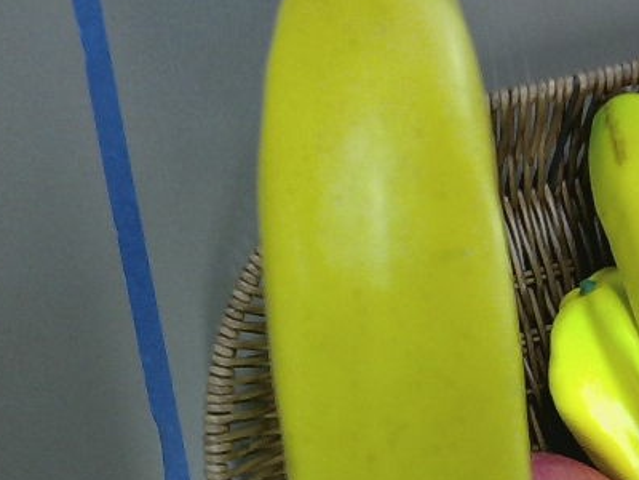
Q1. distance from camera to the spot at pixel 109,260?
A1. approximately 285 millimetres

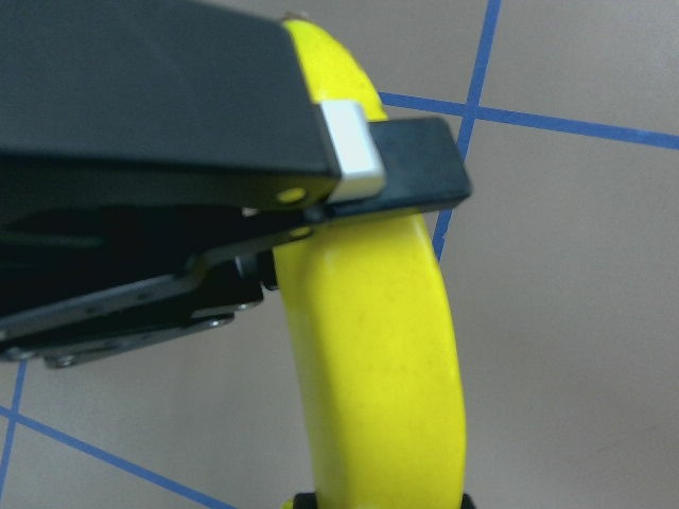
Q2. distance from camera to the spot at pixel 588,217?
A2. approximately 372 millimetres

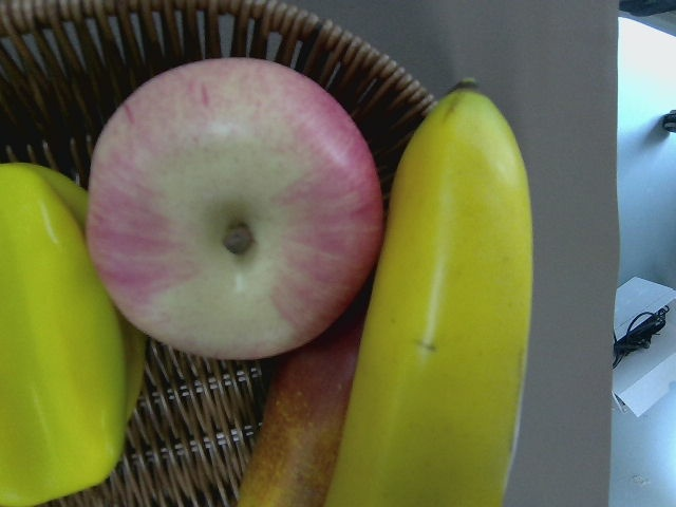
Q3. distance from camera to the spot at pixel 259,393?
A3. approximately 202 millimetres

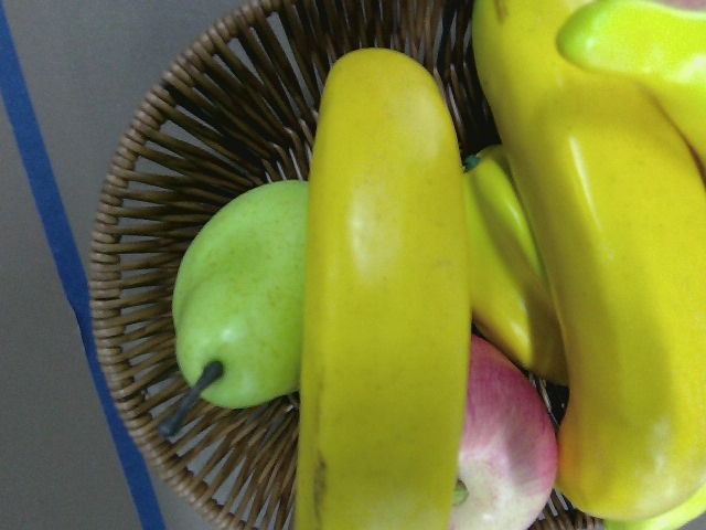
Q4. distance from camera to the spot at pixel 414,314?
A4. approximately 109 millimetres

